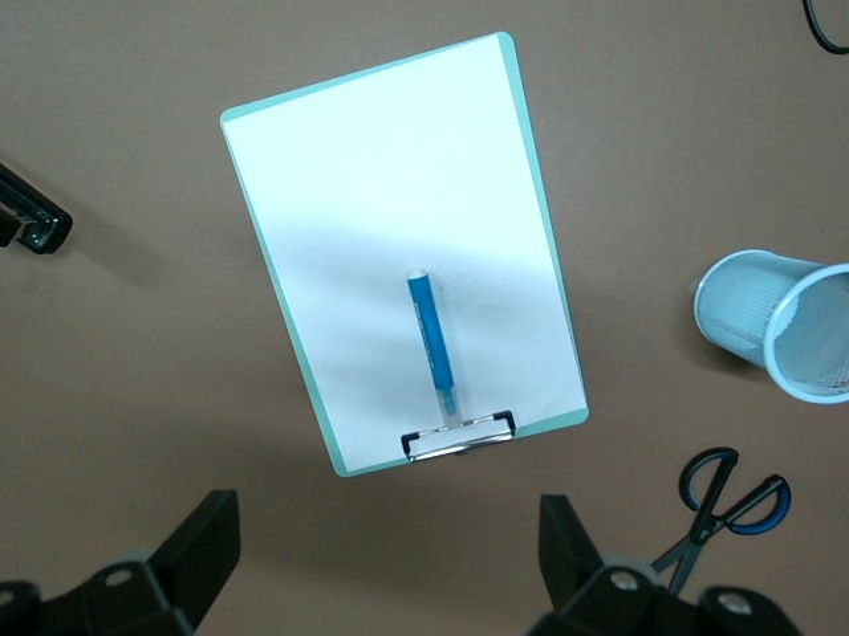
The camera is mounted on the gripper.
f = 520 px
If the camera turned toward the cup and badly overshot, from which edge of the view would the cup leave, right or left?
Left
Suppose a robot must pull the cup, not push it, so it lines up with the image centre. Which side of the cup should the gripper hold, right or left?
Left
